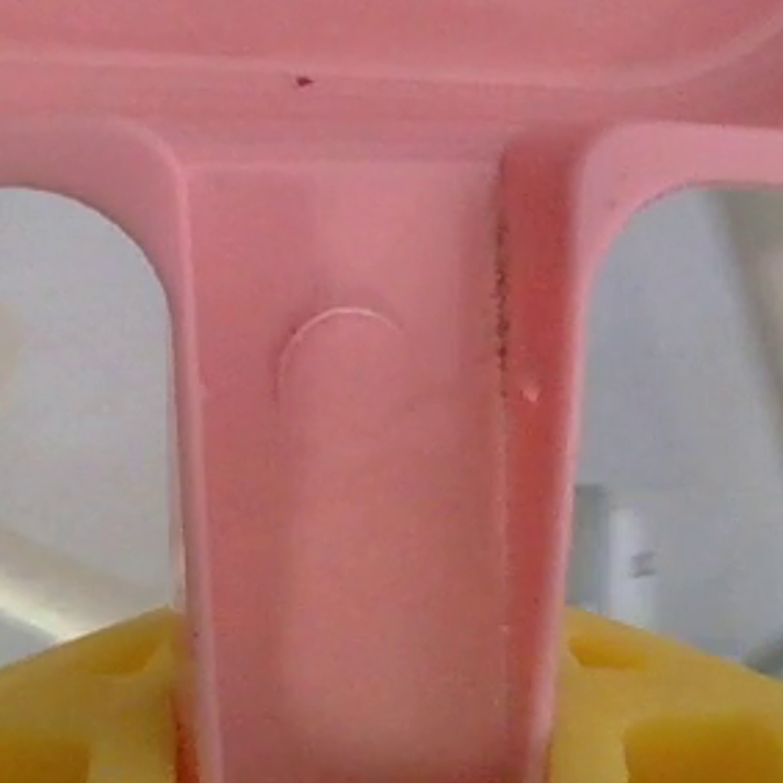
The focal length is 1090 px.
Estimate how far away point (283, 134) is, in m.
0.071
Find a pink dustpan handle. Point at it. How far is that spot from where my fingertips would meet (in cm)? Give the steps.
Where the fingertips would meet: pixel (362, 660), depth ~ 9.4 cm
Pink dustpan handle: pixel (377, 410), depth ~ 7.0 cm
Forward = object depth - fingertip depth = 7.0 - 9.4 = -2.4 cm
Right of the fingertips ~ 0.1 cm
Down from the fingertips ~ -2.5 cm
Straight-line distance = sqrt(forward**2 + right**2 + down**2) = sqrt((-2.4)**2 + 0.1**2 + (-2.5)**2) = 3.5 cm
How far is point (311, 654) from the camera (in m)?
0.071
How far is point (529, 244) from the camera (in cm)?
6.8
